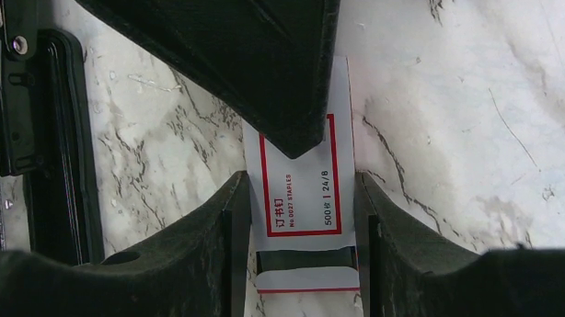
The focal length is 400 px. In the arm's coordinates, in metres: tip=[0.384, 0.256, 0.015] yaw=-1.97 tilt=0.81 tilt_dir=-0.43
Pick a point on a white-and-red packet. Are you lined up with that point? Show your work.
White-and-red packet: pixel (300, 186)
Going straight down, the gripper lands at: (306, 179)
Gap right in the picture ≈ -0.002 m
Gap up in the picture ≈ -0.002 m
Picture right, in the arm's axes = (cos(yaw), sin(yaw)) = (cos(-1.97), sin(-1.97)) = (-0.389, -0.921)
Picture up, in the arm's axes = (-sin(yaw), cos(yaw)) = (0.921, -0.389)
Move = gap right × picture right + gap up × picture up = -0.002 × (-0.389, -0.921) + (-0.002) × (0.921, -0.389) = (-0.001, 0.003) m
Target = tip + move = (0.384, 0.256) + (-0.001, 0.003) = (0.383, 0.259) m
Distance to move = √((-0.001)² + 0.003²) = 0.003 m
Lined up (within 0.02 m)? 0.003 < 0.02, so yes
